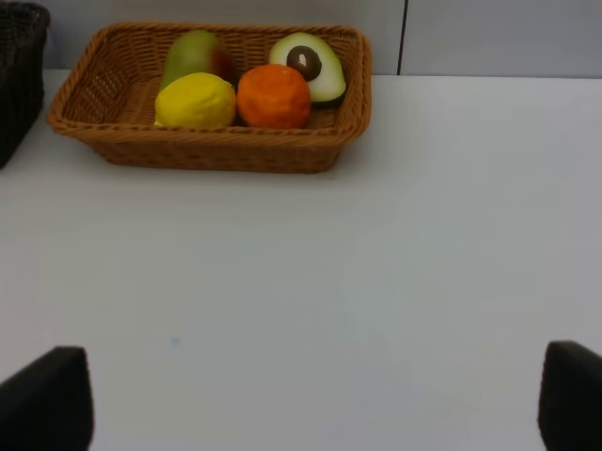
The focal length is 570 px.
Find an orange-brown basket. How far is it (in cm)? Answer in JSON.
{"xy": [216, 150], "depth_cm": 52.8}
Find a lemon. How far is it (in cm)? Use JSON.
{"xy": [195, 102], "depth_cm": 52.7}
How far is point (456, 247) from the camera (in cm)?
49.1
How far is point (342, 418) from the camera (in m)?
0.391
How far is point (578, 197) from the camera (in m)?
0.526
